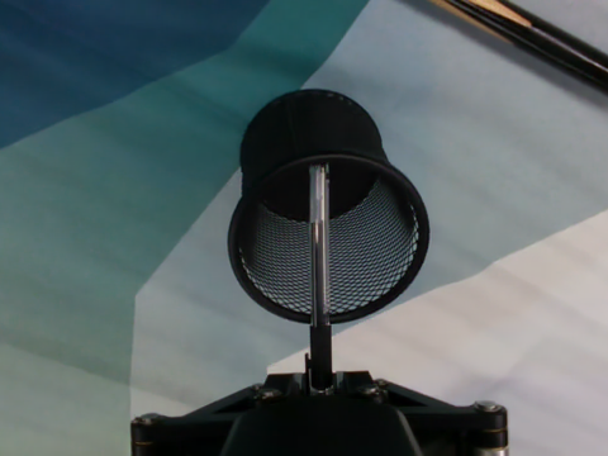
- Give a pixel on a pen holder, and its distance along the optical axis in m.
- (291, 127), 0.262 metres
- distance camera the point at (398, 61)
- 0.312 metres
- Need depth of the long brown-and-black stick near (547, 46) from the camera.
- 0.300 metres
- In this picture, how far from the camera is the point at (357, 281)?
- 0.292 metres
